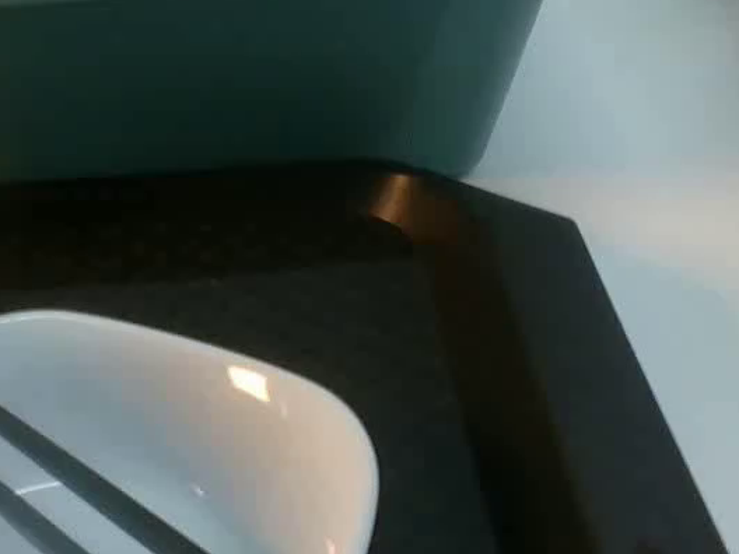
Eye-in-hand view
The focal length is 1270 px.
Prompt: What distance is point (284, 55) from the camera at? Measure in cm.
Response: Maybe 40.1 cm.

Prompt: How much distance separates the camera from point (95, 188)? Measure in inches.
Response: Around 16.3 in.

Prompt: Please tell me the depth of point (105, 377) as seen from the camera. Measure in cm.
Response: It's roughly 32.3 cm from the lens.

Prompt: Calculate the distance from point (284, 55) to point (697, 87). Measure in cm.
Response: About 18.3 cm, straight-line.

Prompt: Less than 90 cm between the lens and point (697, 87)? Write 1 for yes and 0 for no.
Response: 1

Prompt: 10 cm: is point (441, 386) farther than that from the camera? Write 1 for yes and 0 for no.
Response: 1

